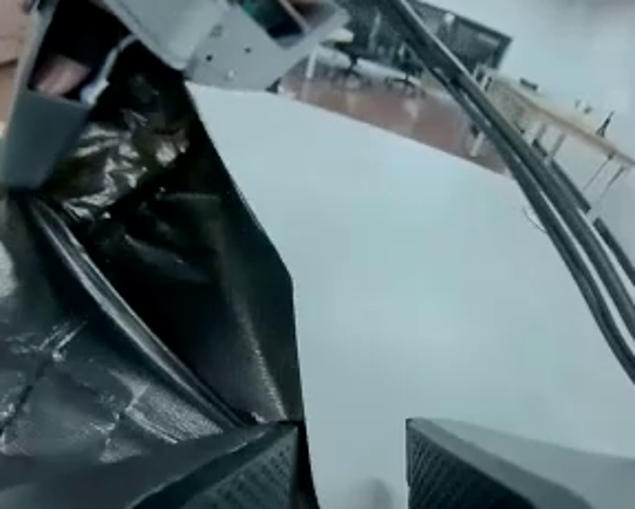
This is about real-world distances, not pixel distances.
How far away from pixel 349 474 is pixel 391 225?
16.7cm

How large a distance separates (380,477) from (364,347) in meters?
0.060

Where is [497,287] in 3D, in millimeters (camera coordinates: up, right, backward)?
(-23, 123, -209)

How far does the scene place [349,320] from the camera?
0.165 m

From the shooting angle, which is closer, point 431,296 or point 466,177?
point 431,296

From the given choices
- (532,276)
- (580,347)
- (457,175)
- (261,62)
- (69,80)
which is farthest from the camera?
(457,175)

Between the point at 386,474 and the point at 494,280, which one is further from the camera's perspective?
the point at 494,280

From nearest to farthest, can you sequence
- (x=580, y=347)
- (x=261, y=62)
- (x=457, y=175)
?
(x=261, y=62) < (x=580, y=347) < (x=457, y=175)

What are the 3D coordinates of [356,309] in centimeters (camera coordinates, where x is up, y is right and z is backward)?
(-2.9, 2.0, -17.1)

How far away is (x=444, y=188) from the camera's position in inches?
11.80

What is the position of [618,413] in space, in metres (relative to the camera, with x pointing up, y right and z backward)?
(-0.099, 0.182, -0.146)

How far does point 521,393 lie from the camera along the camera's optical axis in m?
0.150

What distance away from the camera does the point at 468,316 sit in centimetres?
18.4

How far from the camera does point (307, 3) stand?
0.129 m

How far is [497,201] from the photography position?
1.007 feet

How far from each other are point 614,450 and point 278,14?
0.928 ft

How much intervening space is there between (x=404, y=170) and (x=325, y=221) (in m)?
0.129

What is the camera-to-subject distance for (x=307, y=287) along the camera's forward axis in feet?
0.578

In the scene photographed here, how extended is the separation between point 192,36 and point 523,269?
0.849ft

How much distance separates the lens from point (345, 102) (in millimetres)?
3419

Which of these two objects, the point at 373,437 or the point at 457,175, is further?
the point at 457,175

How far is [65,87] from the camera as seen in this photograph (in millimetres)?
105

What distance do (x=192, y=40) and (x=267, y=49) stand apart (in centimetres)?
3.6
